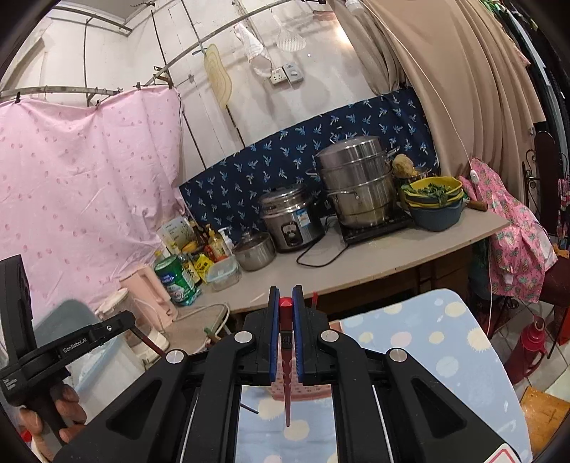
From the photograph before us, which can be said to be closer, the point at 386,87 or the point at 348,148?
the point at 348,148

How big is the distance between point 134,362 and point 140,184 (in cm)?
87.2

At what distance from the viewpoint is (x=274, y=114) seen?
1090 mm

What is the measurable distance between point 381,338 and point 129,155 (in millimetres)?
1265

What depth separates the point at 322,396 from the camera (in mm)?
347

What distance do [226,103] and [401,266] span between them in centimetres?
100.0

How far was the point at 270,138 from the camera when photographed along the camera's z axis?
40.89 inches

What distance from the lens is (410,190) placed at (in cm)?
70.2

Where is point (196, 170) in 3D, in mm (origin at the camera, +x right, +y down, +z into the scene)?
(-566, -435, 1260)

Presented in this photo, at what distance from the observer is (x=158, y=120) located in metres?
0.98

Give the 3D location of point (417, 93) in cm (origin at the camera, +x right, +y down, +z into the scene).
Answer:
(62.8, -69.8, 74.4)

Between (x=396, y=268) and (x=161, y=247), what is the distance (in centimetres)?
107.7

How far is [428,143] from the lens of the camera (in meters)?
0.83

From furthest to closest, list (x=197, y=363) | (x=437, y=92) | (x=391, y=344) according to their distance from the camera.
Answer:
(x=437, y=92) → (x=391, y=344) → (x=197, y=363)

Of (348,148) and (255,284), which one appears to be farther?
(255,284)

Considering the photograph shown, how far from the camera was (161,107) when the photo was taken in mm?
972

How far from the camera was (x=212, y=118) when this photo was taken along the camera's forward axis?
1128 millimetres

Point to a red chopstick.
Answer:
(285, 378)
